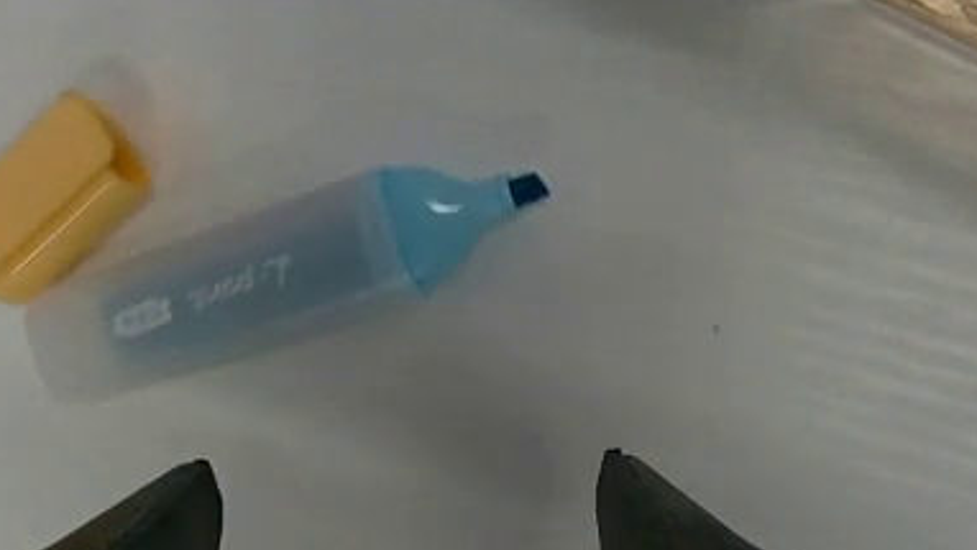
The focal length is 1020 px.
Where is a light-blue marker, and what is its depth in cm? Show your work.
Pixel: (292, 269)
Edge pixels: (267, 209), (312, 334)
Apparent size = sqrt((312 - 267)^2 + (334 - 209)^2) = 133 px
Actual size ≈ 2.4 cm
Depth = focal length * actual size / apparent size = 1020 * 2.4 / 133 = 18.4 cm
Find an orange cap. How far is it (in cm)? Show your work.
Pixel: (70, 177)
Edge pixels: (3, 155), (89, 250)
Apparent size = sqrt((89 - 3)^2 + (250 - 155)^2) = 128 px
Actual size ≈ 2.3 cm
Depth = focal length * actual size / apparent size = 1020 * 2.3 / 128 = 18.3 cm
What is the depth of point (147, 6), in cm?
19.0
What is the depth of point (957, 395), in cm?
16.3
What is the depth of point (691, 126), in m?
0.167
